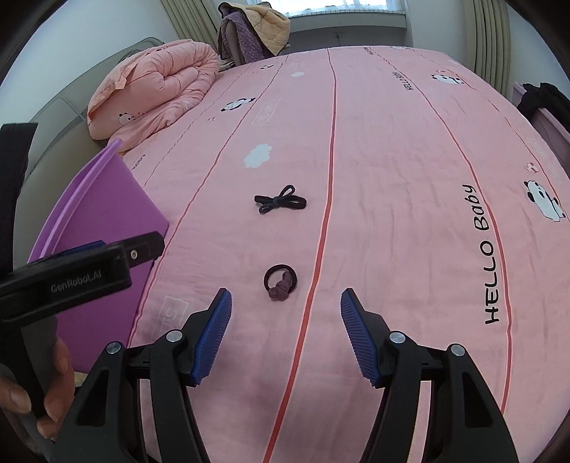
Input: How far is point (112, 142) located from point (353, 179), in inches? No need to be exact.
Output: 14 inches
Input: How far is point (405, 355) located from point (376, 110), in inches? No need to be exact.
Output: 20 inches
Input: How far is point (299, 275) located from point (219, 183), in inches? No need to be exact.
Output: 10 inches
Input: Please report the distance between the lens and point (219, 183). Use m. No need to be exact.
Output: 0.39 metres
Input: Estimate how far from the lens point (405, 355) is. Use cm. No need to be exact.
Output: 6 centimetres
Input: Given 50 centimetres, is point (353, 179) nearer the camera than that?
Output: yes
